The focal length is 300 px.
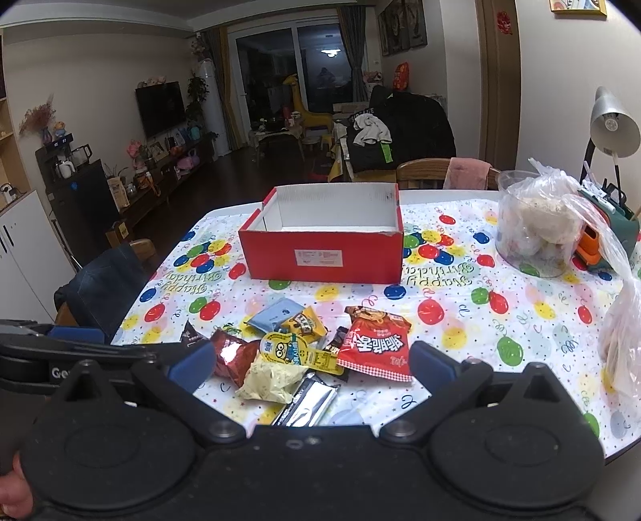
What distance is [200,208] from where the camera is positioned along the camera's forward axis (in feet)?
9.200

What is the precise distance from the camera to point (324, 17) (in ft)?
11.393

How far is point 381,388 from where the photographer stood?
35.3 centimetres

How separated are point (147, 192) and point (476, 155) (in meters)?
3.136

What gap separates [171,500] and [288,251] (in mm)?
479

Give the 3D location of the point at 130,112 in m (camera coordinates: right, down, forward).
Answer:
(-2.127, -1.867, 2.600)

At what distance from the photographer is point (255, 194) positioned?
9.348ft

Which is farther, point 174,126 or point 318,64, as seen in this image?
point 318,64

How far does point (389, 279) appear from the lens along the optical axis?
504 mm

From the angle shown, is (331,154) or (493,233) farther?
(331,154)

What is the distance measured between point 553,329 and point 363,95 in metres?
4.912

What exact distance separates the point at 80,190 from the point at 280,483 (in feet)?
8.402

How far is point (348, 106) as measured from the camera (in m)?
4.256

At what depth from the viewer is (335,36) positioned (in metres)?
3.676

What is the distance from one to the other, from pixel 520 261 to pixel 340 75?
4824 mm

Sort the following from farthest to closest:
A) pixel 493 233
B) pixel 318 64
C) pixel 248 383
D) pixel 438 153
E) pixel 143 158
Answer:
pixel 318 64
pixel 143 158
pixel 438 153
pixel 493 233
pixel 248 383

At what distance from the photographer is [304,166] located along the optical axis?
3363mm

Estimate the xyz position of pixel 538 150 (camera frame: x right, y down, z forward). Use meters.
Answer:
(0.961, -0.524, 0.929)

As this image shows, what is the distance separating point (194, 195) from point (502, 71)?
3.338 m

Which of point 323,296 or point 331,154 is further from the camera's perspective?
point 331,154

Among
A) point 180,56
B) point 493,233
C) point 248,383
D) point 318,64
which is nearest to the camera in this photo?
point 248,383

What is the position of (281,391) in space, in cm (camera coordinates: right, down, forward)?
(-3.9, 13.9, 33.0)

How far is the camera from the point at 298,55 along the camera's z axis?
3912mm
